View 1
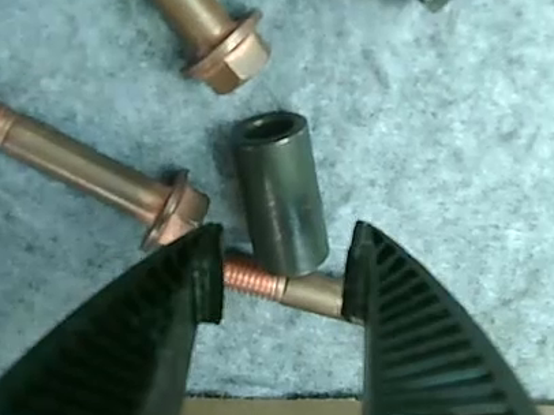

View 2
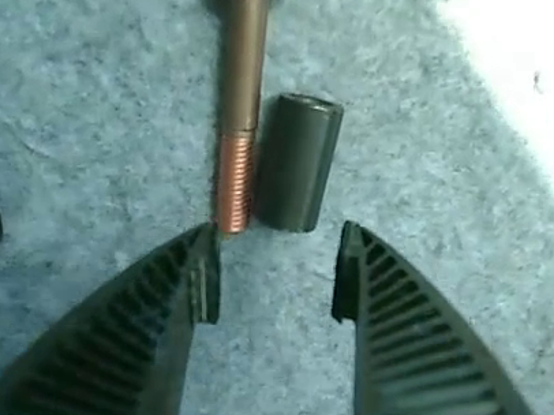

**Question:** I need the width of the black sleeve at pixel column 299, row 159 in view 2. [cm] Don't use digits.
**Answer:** two centimetres

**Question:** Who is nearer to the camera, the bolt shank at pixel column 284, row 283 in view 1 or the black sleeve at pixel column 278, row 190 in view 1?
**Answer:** the black sleeve

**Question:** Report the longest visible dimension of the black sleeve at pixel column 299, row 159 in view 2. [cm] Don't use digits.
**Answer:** four centimetres

